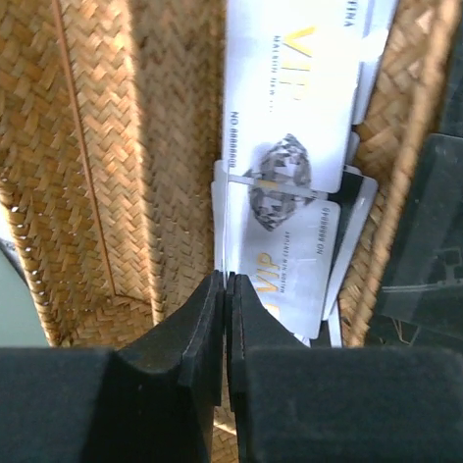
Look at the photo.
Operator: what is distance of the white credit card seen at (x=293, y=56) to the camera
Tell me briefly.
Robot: Depth: 5.8 inches.
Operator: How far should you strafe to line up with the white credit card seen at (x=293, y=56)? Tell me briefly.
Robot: It's 1.0 inches to the right.
